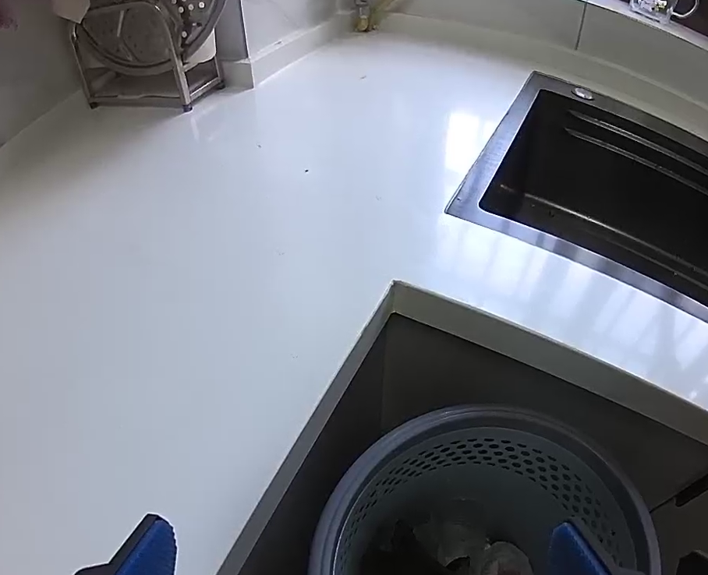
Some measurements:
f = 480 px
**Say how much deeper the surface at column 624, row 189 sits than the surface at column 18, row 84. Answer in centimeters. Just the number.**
14.3

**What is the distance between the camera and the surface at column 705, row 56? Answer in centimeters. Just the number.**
54.0

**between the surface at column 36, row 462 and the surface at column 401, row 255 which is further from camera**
surface at column 401, row 255

